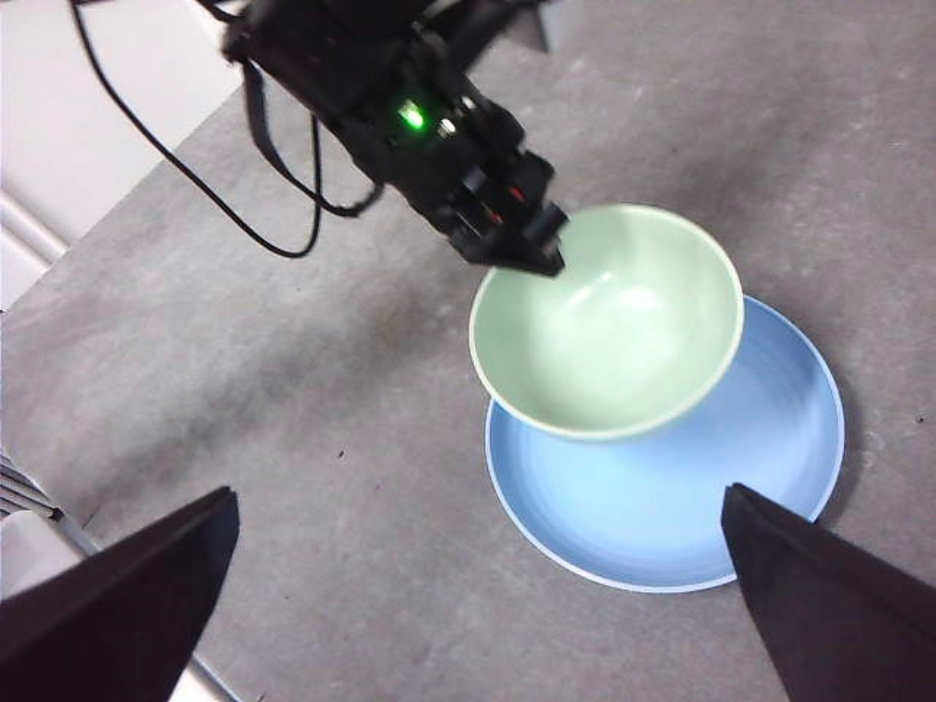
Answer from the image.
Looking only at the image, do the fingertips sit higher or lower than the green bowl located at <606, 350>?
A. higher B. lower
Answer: B
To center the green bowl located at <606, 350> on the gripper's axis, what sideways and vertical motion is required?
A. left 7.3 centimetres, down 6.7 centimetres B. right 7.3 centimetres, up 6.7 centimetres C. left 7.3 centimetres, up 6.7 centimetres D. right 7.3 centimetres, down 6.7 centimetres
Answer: D
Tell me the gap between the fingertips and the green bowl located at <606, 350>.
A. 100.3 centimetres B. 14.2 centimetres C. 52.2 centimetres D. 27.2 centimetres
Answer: D
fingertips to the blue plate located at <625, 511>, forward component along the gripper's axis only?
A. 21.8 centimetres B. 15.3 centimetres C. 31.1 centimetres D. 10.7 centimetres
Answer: A
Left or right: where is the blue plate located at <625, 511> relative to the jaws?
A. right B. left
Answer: A
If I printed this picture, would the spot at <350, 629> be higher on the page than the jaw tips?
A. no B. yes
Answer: A
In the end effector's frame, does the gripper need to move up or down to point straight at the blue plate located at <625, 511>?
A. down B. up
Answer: A
